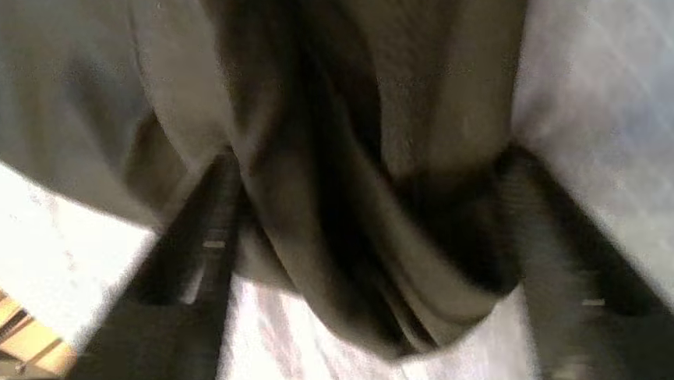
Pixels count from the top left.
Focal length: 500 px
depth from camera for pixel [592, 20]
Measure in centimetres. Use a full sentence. From the lens, pixel [592, 20] is about 8.5 cm away.
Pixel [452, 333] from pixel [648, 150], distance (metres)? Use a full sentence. A string stretched from pixel [452, 333] to pixel [648, 150] would measure 0.055 m.
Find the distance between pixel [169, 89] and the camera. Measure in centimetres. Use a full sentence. Looking through the camera, pixel [169, 89] is about 10.7 cm away.
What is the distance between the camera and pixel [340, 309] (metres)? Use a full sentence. Pixel [340, 309] has a depth from the camera of 0.118 m.
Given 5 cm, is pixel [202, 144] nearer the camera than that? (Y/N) N
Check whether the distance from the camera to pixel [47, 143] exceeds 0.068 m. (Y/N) Y
